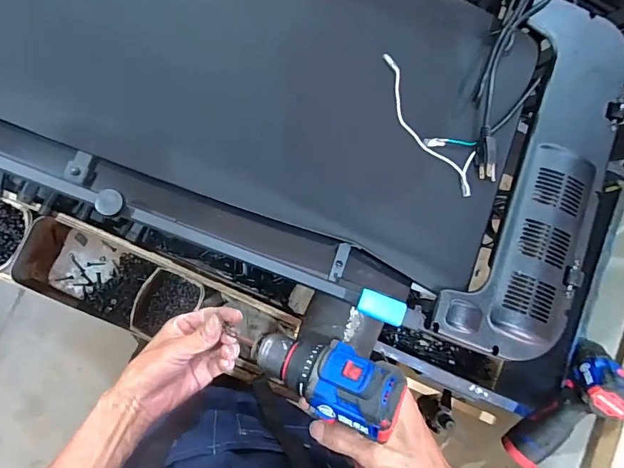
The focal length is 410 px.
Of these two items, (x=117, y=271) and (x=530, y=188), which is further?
(x=117, y=271)

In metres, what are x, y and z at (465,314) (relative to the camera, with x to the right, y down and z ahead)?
(0.183, 0.097, 0.520)

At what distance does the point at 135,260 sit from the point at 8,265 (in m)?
0.205

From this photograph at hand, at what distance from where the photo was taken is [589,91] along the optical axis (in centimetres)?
58.3

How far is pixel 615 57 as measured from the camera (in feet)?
1.933

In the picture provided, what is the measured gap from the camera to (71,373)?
49.85 inches

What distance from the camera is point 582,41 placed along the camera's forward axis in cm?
59.4

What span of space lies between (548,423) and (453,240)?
1.126ft

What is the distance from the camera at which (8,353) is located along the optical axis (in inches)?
46.53

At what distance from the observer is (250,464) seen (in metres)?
0.412

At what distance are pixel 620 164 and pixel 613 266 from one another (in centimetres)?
21.1

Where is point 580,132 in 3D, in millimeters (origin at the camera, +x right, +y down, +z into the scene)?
(348, -132, 577)

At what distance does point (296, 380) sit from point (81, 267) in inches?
22.47

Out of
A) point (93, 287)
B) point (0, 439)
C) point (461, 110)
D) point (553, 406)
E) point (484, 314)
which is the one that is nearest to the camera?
point (484, 314)

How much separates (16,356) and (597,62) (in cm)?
153.8

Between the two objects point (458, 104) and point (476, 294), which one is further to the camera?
point (458, 104)

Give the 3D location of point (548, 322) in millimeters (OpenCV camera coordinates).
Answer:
(282, 107, 527)

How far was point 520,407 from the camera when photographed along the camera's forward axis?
70.5cm

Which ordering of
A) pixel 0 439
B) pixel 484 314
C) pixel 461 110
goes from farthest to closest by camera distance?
pixel 0 439 → pixel 461 110 → pixel 484 314

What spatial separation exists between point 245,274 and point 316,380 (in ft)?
1.642

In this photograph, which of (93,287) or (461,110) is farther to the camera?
(93,287)

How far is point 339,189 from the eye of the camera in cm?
56.0

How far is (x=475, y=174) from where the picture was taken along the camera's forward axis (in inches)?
21.86
